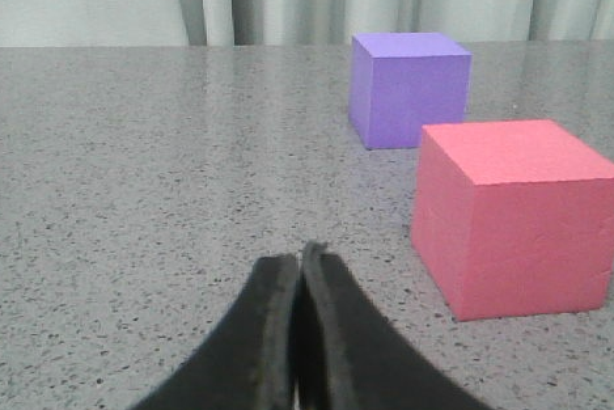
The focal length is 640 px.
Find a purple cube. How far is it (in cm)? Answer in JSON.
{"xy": [406, 88], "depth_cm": 38.7}
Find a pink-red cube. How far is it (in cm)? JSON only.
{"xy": [520, 215], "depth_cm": 23.2}
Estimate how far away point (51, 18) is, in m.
0.615
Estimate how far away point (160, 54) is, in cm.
60.0
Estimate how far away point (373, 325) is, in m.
0.090
